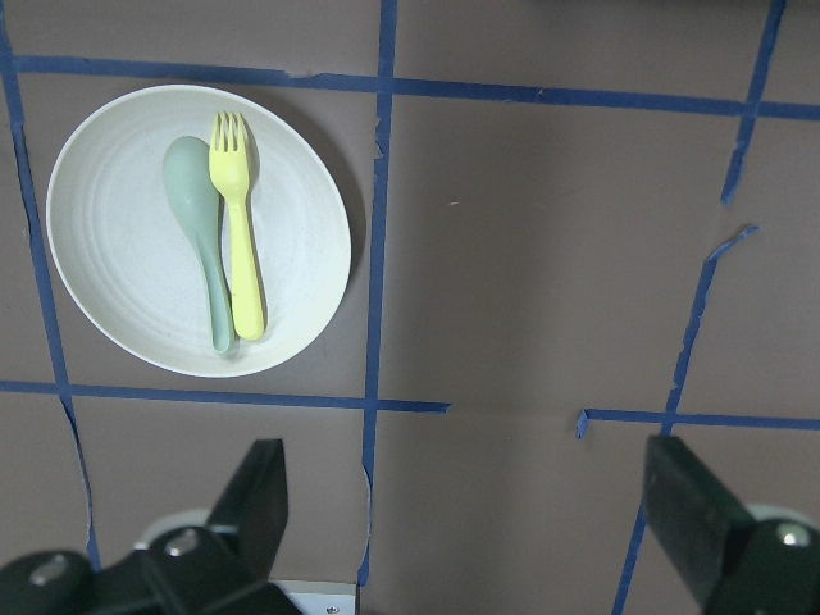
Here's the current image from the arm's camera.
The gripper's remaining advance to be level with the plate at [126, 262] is 264 mm.
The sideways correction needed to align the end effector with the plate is 224 mm to the left.
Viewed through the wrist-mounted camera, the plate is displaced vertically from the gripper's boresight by 14 mm up.
